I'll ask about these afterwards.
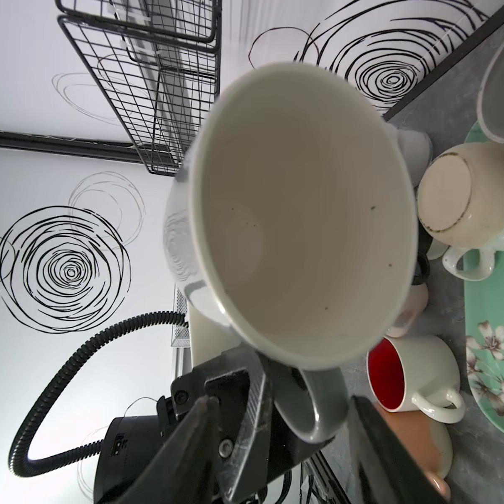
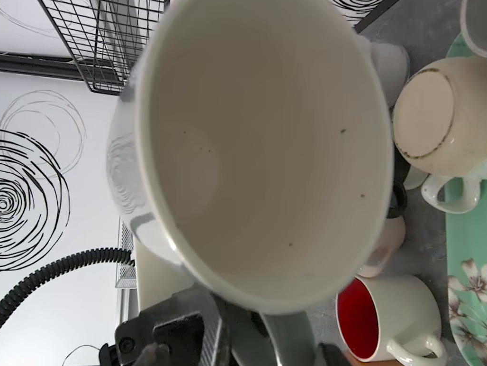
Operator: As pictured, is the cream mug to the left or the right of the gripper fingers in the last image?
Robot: right
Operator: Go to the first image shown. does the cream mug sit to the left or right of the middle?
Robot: right
